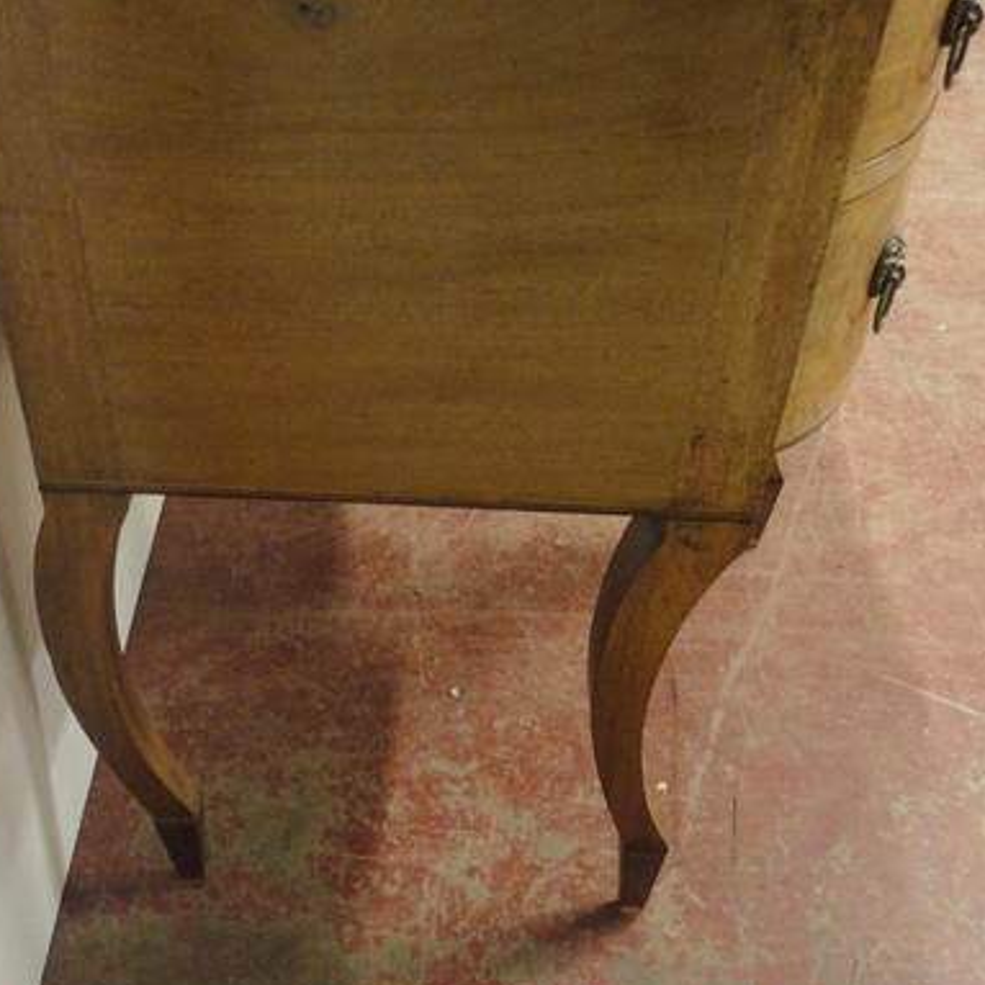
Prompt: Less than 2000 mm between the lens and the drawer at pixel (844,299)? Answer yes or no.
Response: Yes

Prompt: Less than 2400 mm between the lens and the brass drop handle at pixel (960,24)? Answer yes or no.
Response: Yes

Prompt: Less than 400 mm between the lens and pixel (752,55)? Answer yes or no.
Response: No

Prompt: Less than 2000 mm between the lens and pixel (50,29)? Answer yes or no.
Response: Yes

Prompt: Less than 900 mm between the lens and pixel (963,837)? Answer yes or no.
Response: No

